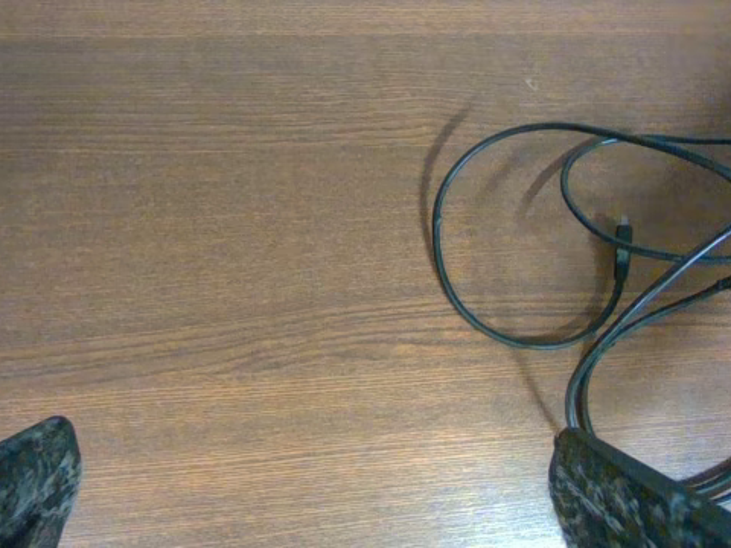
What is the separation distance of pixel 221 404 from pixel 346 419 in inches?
3.49

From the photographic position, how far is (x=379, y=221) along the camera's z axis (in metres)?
0.39

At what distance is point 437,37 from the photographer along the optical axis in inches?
17.31

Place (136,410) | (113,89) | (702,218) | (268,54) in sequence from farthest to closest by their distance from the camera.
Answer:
(702,218) > (268,54) > (113,89) > (136,410)

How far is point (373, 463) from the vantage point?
0.35 metres

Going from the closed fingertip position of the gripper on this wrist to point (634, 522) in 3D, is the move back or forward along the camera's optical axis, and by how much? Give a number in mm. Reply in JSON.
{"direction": "back", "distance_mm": 18}

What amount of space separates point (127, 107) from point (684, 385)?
1.607 feet

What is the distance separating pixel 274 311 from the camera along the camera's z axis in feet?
1.18

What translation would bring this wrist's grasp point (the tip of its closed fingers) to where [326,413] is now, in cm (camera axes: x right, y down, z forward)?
(-1.9, 6.5, 25.6)

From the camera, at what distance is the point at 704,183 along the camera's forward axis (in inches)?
17.80

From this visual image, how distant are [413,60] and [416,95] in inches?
1.34

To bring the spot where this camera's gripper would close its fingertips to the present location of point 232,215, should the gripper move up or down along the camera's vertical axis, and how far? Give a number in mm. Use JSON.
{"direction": "up", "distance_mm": 79}

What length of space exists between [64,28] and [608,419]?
52.9 centimetres

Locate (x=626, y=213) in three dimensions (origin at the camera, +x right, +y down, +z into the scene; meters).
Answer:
(0.218, -0.050, 0.431)

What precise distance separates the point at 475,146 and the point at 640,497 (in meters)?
0.37

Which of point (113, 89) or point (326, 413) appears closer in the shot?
point (326, 413)

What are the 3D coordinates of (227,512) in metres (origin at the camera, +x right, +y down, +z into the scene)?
(-0.093, 0.160, 0.324)

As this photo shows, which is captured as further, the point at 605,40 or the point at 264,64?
the point at 605,40

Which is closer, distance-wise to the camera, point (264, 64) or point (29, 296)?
point (29, 296)

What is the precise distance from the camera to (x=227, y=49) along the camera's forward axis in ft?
1.32

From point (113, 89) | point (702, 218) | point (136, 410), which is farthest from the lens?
point (702, 218)

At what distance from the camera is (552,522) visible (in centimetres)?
36.2

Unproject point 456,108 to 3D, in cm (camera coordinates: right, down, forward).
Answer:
(7.6, -14.0, 42.6)

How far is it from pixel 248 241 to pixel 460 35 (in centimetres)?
26.4

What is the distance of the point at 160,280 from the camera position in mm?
350

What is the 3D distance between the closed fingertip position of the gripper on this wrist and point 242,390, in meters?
0.27

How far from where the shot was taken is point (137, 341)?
0.34 meters
